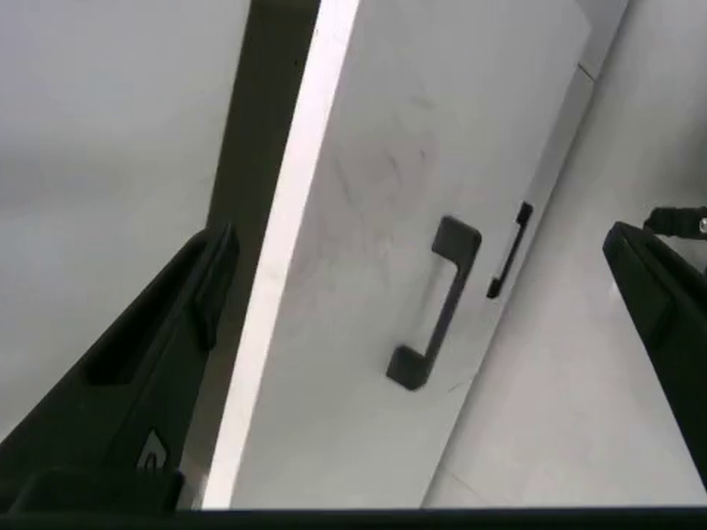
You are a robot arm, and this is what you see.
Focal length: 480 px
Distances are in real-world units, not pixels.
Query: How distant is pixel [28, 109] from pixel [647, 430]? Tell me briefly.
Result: About 712 millimeters apart.
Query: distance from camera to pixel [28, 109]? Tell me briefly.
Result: It's 156 millimeters away.
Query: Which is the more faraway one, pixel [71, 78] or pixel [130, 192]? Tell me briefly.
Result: Pixel [130, 192] is deeper.
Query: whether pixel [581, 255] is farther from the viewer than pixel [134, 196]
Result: Yes
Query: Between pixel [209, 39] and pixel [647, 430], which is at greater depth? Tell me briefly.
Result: I'd go with pixel [647, 430].
